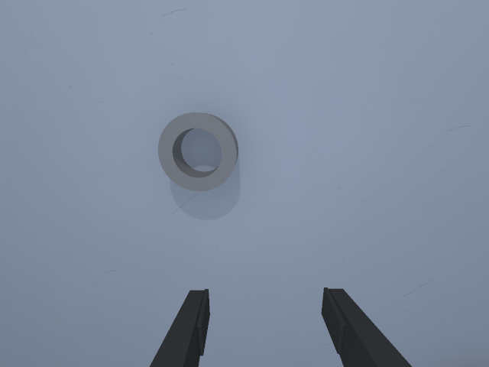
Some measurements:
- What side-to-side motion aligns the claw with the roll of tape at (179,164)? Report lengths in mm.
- Left: 52 millimetres.
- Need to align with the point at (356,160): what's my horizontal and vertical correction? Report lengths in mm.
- Right: 72 millimetres, then up: 41 millimetres.
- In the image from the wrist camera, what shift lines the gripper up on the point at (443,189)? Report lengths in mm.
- Right: 136 millimetres, then up: 20 millimetres.
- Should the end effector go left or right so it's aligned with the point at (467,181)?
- Right.
